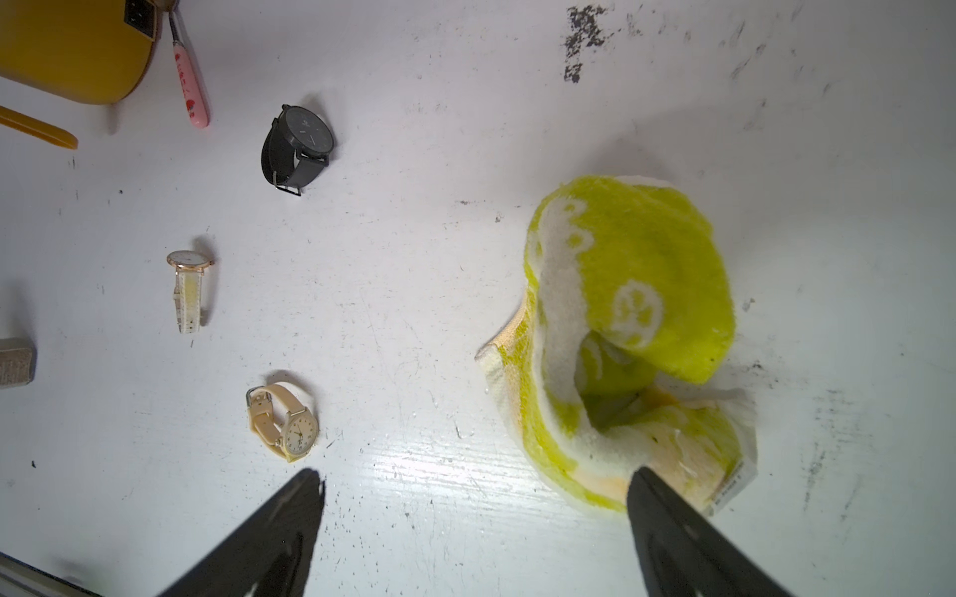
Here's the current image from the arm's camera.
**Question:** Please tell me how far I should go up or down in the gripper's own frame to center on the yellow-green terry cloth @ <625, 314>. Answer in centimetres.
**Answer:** It's 3.1 cm up in the gripper's frame.

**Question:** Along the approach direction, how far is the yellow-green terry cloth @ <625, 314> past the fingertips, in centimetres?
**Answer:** I'd say 3.9 cm.

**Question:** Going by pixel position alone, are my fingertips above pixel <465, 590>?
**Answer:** Yes.

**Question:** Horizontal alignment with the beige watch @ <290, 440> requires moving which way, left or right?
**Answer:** Left for the beige watch @ <290, 440>.

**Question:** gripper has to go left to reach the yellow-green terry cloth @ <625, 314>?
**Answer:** no

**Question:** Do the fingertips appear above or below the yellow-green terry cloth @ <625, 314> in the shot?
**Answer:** The fingertips appear below the yellow-green terry cloth @ <625, 314> in the shot.

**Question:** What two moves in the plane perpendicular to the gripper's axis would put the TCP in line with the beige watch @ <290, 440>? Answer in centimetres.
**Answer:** It's 15.2 cm left and 13.4 cm down in the gripper's frame.

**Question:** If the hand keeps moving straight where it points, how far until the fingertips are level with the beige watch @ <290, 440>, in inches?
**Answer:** Around 5.2 in forward.

